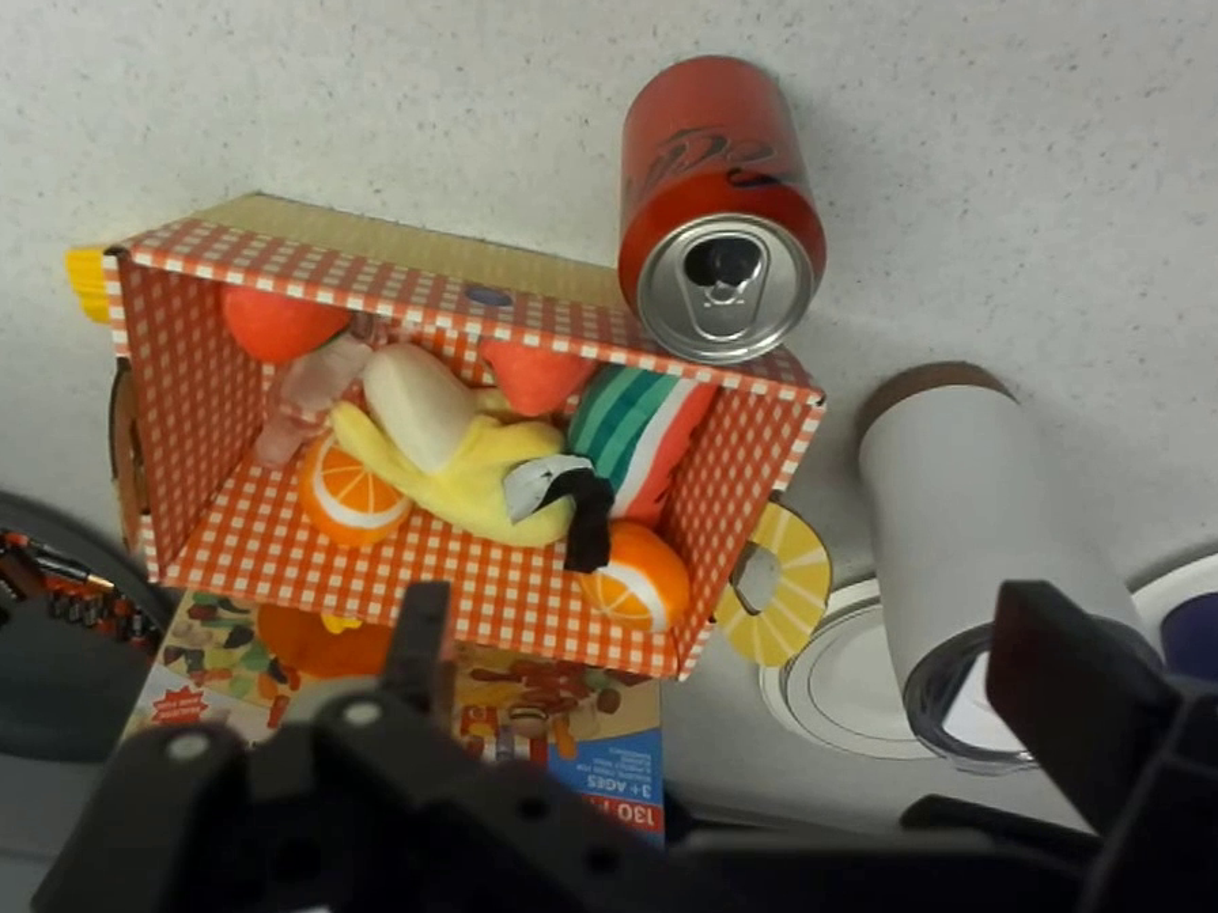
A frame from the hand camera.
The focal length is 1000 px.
Let me know the depth of the gingham-printed box. (Unit: centimeters) 41.1 cm
At what distance from the camera does the glossy metal coca-cola can appear? (Unit: centimeters) 28.9 cm
Work out how far the half-peeled banana plushie is from the camera's viewpoint. (Unit: centimeters) 45.0 cm
width check, the glossy metal coca-cola can vs 2.6 cm: is it wider yes
Report the point-to-point distance between the gingham-printed box @ (x=180, y=366) and the glossy metal coca-cola can @ (x=719, y=189). (Unit: centimeters) 23.5 cm
